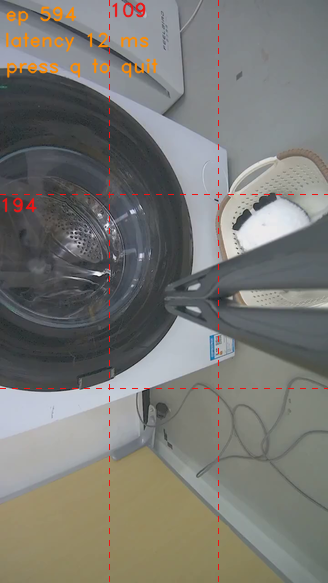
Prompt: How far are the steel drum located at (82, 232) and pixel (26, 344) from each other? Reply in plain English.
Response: From the steel drum located at (82, 232) to pixel (26, 344) it is 23.3 cm.

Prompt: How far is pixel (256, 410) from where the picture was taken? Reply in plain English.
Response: The distance between the lens and pixel (256, 410) is 65.8 cm.

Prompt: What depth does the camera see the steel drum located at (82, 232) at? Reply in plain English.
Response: Along the camera's viewing axis, the steel drum located at (82, 232) is 44.3 cm out.

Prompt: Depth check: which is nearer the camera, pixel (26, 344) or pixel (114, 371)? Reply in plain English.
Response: For pixel (26, 344) versus pixel (114, 371), closer to the camera is pixel (26, 344).

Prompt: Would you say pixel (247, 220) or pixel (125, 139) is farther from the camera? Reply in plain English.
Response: Between pixel (247, 220) and pixel (125, 139), the more distant from the lens is pixel (247, 220).

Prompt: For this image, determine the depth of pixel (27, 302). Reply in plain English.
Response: The depth of pixel (27, 302) is 36.3 cm.

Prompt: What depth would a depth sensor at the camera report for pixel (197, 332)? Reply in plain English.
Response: Pixel (197, 332) appears at a camera distance of 56.0 cm.

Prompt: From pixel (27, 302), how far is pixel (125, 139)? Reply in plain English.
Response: Pixel (27, 302) and pixel (125, 139) are 33.3 cm apart.

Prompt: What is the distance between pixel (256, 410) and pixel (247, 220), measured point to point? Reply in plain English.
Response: As the crow flies, pixel (256, 410) to pixel (247, 220) is 54.3 cm.

